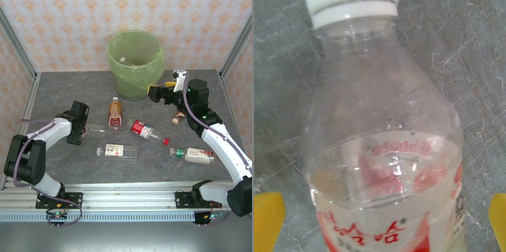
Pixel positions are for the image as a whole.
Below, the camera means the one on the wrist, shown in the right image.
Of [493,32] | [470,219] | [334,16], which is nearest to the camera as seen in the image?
[334,16]

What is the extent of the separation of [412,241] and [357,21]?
0.245 feet

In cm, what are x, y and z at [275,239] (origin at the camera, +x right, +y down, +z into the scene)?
(-4.5, 4.9, 8.9)

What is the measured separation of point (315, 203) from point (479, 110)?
0.411 feet

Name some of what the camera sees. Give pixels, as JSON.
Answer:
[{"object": "clear bottle", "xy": [384, 131]}]

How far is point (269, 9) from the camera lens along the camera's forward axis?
0.308 ft

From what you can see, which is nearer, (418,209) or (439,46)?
(418,209)

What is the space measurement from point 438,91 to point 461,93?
0.019 meters

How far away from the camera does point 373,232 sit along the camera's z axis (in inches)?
2.54

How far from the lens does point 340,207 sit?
0.217 ft

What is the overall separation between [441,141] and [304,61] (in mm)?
77

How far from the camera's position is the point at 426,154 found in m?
0.069

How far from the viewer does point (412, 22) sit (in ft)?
0.383

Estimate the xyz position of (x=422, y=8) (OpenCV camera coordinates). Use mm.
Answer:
(24, -67, 117)

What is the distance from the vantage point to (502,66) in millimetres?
145

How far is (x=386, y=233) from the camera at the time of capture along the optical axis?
0.065 metres

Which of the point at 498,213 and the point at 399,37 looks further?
the point at 399,37

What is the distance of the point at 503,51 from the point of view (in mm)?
142
